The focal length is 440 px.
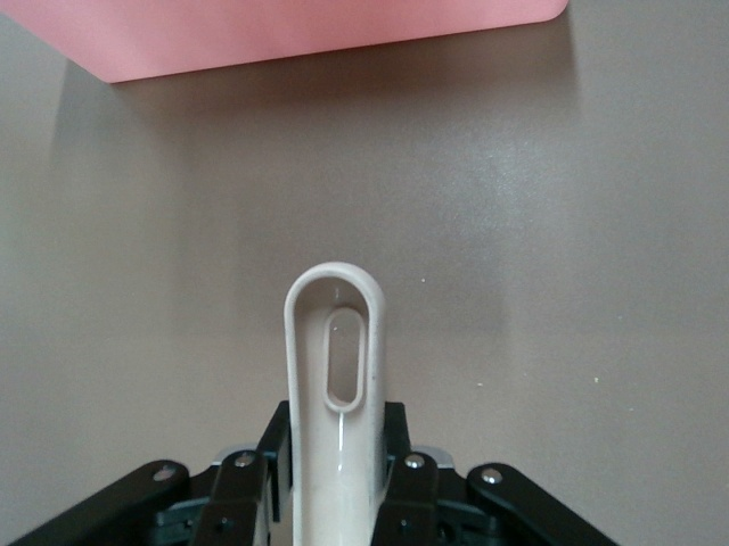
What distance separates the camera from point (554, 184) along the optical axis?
225 millimetres

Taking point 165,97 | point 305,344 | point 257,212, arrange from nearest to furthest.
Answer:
point 305,344, point 257,212, point 165,97

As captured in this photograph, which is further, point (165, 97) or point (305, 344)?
point (165, 97)

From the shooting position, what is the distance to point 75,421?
250 millimetres

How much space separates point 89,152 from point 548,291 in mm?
295

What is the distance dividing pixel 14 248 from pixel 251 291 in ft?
0.562

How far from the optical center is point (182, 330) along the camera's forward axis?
249 mm

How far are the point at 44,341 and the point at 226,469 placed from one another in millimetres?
219

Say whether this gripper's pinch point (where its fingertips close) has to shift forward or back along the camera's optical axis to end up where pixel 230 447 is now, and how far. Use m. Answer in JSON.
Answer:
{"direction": "forward", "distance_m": 0.056}

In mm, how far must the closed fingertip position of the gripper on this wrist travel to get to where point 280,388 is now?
76

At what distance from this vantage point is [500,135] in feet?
0.774

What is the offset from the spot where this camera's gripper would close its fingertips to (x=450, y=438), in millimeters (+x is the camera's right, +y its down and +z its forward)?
(50, 14, 46)

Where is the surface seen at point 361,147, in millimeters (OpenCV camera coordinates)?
(-4, -74, 250)

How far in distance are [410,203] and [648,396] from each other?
14.6cm

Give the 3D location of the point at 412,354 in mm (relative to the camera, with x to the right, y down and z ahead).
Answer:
(22, 38, 221)

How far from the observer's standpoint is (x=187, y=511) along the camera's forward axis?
0.349 feet

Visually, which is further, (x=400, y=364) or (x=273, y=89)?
(x=273, y=89)

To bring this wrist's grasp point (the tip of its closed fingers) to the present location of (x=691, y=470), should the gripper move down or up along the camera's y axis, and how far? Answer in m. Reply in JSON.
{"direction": "down", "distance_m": 0.021}

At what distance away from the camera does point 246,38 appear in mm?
251

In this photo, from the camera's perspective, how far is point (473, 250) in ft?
0.742

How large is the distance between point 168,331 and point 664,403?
25.4cm

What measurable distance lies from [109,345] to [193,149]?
0.418 feet

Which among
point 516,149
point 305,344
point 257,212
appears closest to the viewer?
point 305,344

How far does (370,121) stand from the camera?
25.3 cm

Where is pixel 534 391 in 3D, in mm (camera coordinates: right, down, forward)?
(78, 54, 207)

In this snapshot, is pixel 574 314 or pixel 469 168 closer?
pixel 574 314

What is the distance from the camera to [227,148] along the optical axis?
10.53 inches
